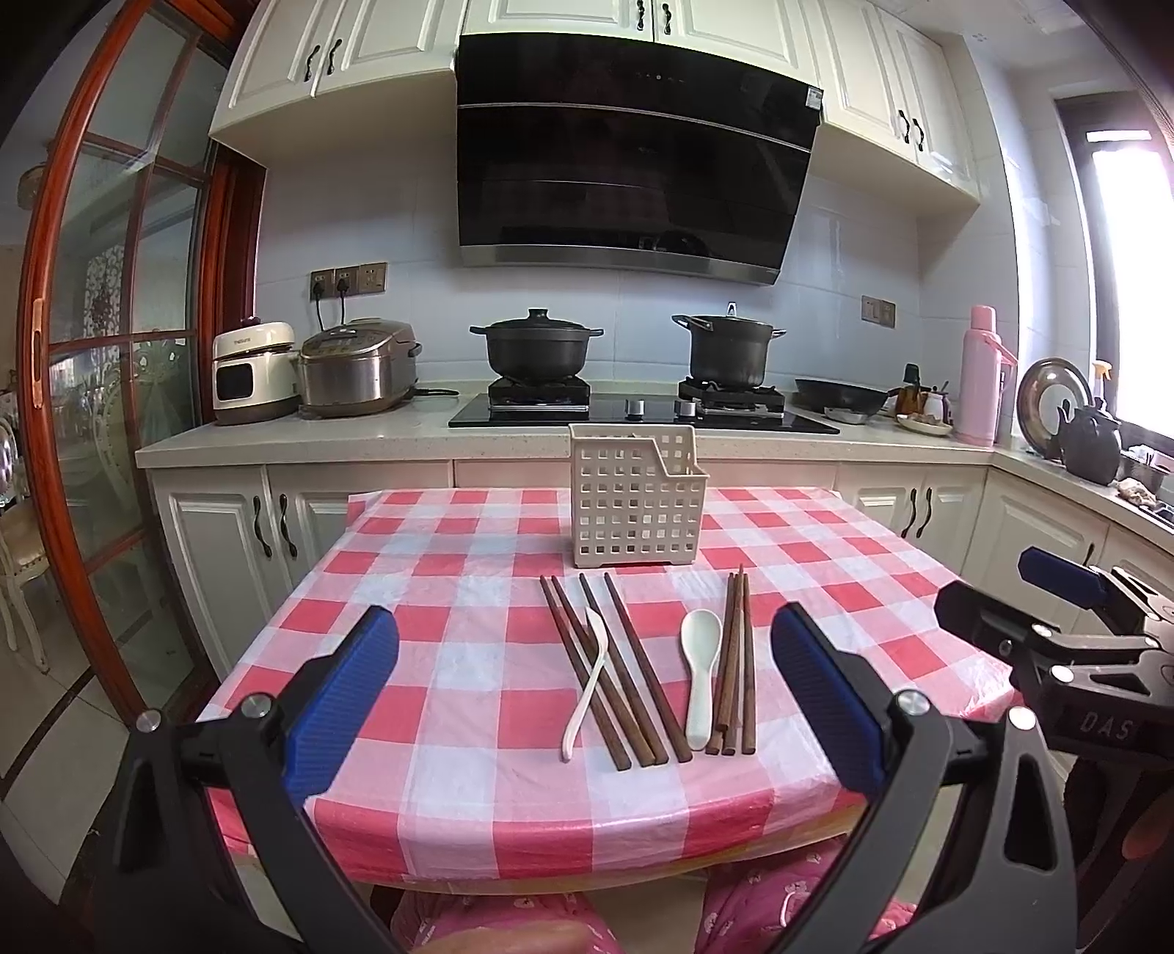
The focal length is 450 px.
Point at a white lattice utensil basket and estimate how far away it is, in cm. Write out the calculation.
Location: (635, 496)
Opposite edges: (571, 496), (705, 496)
Apparent span = 705 − 571 = 134 px
Real span ≈ 14.7 cm
Depth = focal length × real span ÷ apparent span = 450 × 14.7 ÷ 134 = 49.4 cm
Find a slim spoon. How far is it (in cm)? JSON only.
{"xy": [589, 688], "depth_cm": 30.4}
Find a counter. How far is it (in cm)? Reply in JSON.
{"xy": [367, 434], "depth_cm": 73.4}
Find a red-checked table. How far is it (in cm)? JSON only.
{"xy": [441, 661], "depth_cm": 33.9}
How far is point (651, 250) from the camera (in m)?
1.11
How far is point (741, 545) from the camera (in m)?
0.57
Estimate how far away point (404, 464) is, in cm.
73.4
